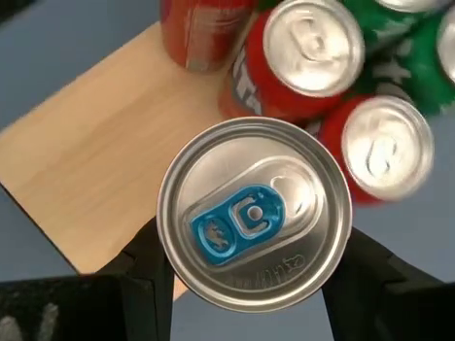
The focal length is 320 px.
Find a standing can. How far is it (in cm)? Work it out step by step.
Position in the image: (313, 44)
Edges: (237, 55), (362, 64)
Apparent size = sqrt((362 - 237)^2 + (64 - 55)^2) = 125 px
Actual size ≈ 6.8 cm
Depth = focal length * actual size / apparent size = 320 * 6.8 / 125 = 17.4 cm
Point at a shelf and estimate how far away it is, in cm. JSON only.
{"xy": [99, 146], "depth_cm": 26.0}
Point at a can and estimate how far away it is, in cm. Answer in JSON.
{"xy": [256, 216], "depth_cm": 8.7}
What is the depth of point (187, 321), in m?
0.313
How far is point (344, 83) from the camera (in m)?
0.169
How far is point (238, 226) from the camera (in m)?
0.086
